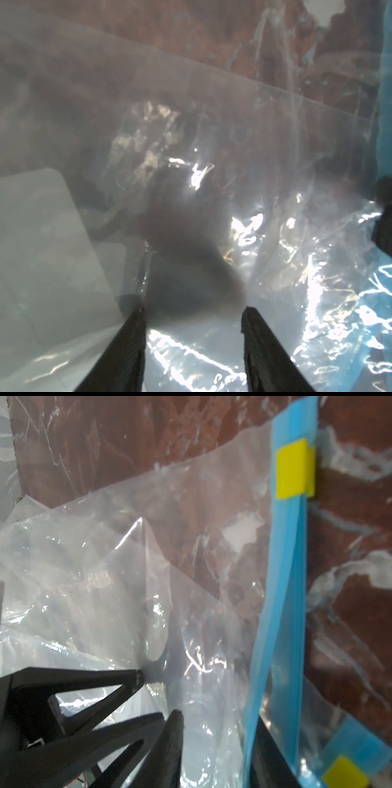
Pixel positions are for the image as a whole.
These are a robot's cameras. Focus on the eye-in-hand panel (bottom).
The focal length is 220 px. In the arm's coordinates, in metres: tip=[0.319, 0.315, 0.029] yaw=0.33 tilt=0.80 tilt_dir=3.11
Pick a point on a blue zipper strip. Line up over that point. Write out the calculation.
Blue zipper strip: pixel (279, 599)
Spot straight below the gripper: (243, 695)
Error right in the image ~ 0.017 m
Error up in the image ~ 0.050 m
Image right, in the arm's axes = (cos(yaw), sin(yaw)) = (cos(0.33), sin(0.33)) = (0.946, 0.324)
Image up, in the arm's axes = (-sin(yaw), cos(yaw)) = (-0.324, 0.946)
Move = error right * image right + error up * image up = 0.017 * (0.946, 0.324) + 0.050 * (-0.324, 0.946) = (0.000, 0.053) m
Target = tip + move = (0.319, 0.315) + (0.000, 0.053) = (0.319, 0.368) m
Length of the move = sqrt(0.000**2 + 0.053**2) = 0.053 m
Lined up to begin with (within 0.02 m)? 0.053 >= 0.02, so no
